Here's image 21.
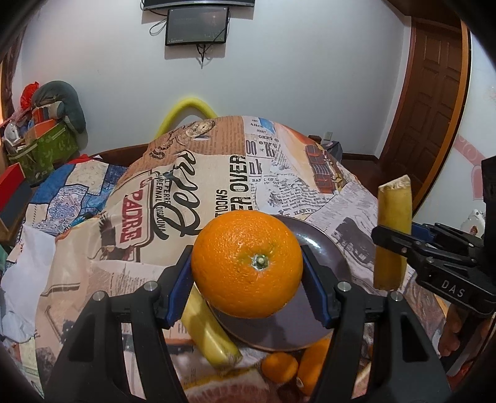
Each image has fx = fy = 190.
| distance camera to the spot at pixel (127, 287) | 181 millimetres |
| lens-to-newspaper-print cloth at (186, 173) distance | 412 millimetres |
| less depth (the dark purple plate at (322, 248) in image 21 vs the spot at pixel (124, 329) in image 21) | the spot at pixel (124, 329) in image 21 |
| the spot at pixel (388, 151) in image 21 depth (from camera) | 1752 millimetres |
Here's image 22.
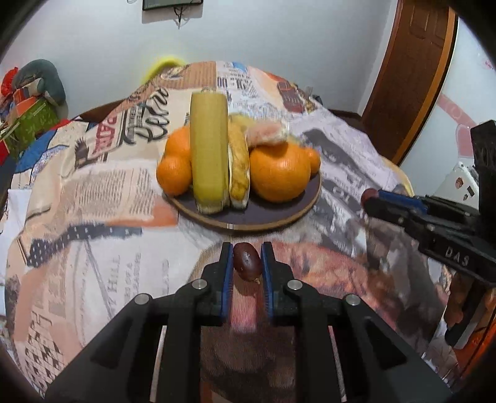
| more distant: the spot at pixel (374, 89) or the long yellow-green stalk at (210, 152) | the spot at pixel (374, 89) |
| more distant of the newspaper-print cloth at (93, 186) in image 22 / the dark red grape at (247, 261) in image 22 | the newspaper-print cloth |
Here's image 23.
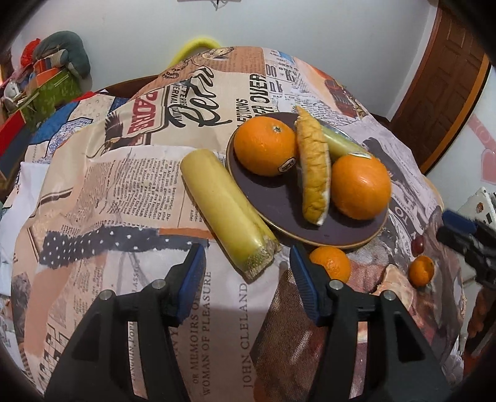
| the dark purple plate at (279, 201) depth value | 173 millimetres |
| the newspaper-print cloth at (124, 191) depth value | 149 millimetres |
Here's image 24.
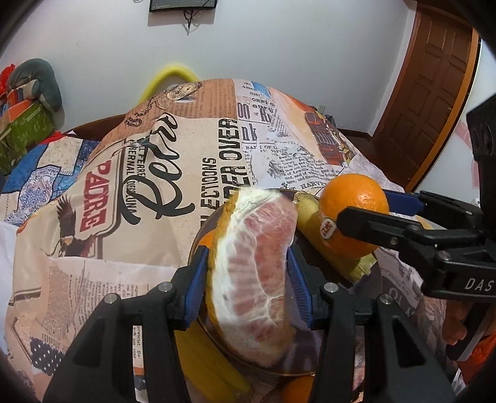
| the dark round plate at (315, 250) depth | 191 millimetres |
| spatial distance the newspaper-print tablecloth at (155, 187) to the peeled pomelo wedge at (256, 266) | 199 millimetres |
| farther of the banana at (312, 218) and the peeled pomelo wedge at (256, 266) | the banana |
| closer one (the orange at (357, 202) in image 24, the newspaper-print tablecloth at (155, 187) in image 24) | the orange |
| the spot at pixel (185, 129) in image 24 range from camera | 357 millimetres |
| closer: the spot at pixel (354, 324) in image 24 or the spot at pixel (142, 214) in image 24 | the spot at pixel (354, 324) in image 24 |
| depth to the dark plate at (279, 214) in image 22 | 187 millimetres |
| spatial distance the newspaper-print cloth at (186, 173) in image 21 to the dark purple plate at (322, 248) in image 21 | 320 millimetres |
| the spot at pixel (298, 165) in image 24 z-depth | 323 millimetres |
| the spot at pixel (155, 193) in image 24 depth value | 231 millimetres |
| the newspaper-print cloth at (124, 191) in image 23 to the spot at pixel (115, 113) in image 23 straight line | 164 millimetres |
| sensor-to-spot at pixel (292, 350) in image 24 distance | 122 millimetres |
